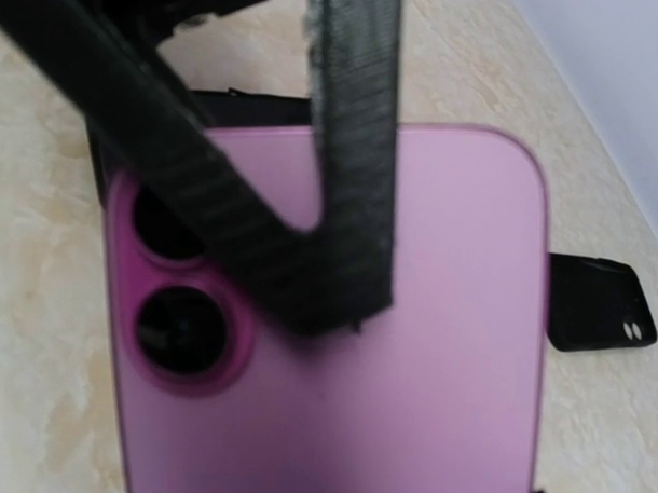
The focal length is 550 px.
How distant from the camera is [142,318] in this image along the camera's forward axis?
3.13 inches

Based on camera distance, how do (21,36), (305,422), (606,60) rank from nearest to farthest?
(21,36), (305,422), (606,60)

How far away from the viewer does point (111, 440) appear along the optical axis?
0.653 feet

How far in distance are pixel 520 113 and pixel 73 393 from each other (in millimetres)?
456

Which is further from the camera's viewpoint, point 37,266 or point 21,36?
point 37,266

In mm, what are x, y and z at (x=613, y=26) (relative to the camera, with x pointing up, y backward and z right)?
(258, -579, 334)

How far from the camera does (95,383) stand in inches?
8.10

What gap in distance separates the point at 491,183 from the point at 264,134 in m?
0.035

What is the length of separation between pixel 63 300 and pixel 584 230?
425 millimetres

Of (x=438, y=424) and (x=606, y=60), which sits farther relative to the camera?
(x=606, y=60)

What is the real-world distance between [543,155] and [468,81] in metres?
0.098

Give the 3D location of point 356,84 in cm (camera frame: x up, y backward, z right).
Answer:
(2.1, -7.1, 0.4)

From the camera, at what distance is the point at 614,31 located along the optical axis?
0.579m

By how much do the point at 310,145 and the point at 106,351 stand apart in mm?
172

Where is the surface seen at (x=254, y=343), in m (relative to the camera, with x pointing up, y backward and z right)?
(-0.015, -0.082, -0.011)

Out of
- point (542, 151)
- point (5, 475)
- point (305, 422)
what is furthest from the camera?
point (542, 151)

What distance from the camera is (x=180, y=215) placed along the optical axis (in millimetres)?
74

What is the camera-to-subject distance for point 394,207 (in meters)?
0.077

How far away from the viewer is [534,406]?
8.7cm

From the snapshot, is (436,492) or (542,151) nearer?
(436,492)

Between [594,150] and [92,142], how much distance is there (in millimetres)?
518

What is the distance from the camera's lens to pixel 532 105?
53.0 centimetres

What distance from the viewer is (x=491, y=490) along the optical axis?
8.9 cm
